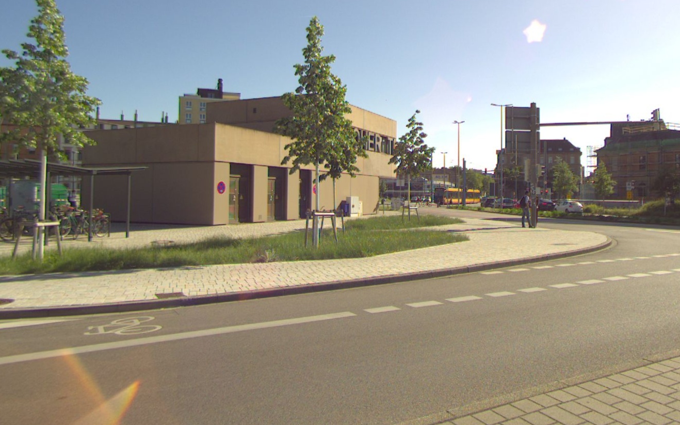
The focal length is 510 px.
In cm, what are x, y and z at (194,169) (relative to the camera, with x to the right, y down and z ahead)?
(-676, -192, 2411)

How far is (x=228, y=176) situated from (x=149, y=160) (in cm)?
404

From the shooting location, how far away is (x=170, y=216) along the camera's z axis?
2477cm

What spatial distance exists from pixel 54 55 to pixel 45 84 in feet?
2.93

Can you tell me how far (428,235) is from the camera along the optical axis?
16.4m

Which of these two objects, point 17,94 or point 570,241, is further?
point 570,241

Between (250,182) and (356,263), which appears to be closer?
(356,263)

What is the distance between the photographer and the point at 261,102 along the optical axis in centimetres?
3328

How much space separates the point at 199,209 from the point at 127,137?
586 cm

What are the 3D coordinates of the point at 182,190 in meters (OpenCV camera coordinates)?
(-7.37, -1.02, 24.47)

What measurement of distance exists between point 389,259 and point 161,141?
17.7 meters

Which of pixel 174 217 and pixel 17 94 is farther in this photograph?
pixel 174 217

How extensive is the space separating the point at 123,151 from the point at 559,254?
71.7 feet

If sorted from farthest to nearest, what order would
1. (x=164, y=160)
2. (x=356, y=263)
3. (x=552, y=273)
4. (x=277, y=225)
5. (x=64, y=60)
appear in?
(x=164, y=160)
(x=277, y=225)
(x=64, y=60)
(x=356, y=263)
(x=552, y=273)

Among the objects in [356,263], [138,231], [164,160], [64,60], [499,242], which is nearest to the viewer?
[356,263]

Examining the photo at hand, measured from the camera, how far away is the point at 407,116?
26153 mm

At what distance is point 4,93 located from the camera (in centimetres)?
1057

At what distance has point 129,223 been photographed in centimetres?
2319

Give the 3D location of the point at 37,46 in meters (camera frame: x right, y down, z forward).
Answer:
(-6.76, -3.58, 11.66)

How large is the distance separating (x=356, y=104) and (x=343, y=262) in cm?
2730

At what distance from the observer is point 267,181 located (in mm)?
28041

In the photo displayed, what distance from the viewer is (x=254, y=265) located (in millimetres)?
10231

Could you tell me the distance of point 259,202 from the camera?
87.8 feet
